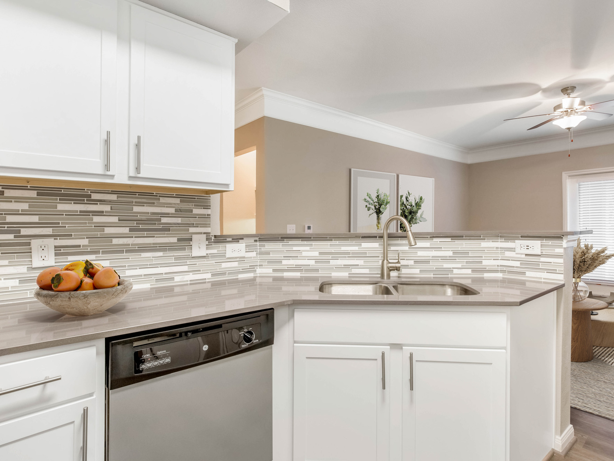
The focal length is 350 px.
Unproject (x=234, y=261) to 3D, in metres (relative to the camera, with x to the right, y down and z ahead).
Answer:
(-0.41, 0.17, 2.00)

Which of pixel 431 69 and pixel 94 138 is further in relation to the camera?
pixel 431 69

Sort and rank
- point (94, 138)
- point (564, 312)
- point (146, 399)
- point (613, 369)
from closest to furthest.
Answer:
point (146, 399) → point (94, 138) → point (564, 312) → point (613, 369)

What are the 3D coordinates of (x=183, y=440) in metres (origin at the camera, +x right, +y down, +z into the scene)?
(-0.41, 0.69, 1.16)

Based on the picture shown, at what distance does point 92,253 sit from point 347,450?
137cm

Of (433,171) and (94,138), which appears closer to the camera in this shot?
(94,138)

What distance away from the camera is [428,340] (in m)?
1.43

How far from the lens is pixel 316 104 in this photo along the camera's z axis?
3.85 metres

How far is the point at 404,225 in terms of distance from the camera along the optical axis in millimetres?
1899

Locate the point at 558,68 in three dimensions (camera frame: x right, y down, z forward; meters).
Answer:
(2.14, -1.38, 3.08)

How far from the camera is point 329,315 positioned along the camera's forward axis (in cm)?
145

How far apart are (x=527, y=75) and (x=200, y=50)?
2974mm

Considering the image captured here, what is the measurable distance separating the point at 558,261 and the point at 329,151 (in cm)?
267

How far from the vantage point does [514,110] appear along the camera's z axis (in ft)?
13.5

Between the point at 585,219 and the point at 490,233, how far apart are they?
453cm

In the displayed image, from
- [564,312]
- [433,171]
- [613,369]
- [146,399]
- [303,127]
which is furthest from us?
[433,171]

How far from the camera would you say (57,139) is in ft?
4.00

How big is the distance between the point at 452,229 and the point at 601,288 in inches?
84.6

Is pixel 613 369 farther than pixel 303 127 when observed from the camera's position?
No

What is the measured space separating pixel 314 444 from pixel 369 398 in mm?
304

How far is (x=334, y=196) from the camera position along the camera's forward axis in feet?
13.4

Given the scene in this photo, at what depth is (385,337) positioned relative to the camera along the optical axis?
1.44 metres

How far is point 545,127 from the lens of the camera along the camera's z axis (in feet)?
15.9
